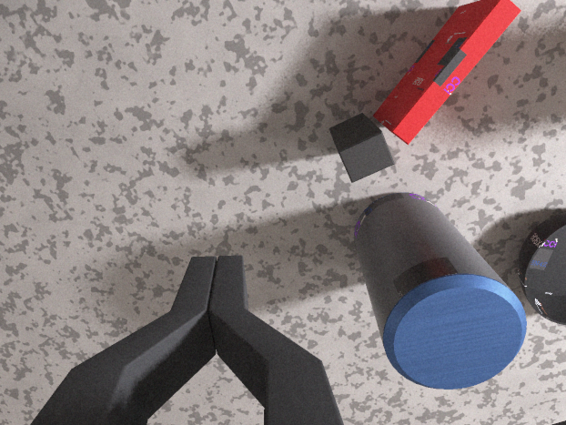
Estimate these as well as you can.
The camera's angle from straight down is 21°.
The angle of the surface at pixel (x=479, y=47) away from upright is 90°.
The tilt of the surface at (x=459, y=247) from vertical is 0°.
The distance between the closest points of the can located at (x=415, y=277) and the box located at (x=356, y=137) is 4 centimeters.
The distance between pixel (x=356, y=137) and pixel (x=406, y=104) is 3 centimeters.
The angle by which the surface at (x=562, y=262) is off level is 0°.
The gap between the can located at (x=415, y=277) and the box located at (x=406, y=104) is 5 centimeters.
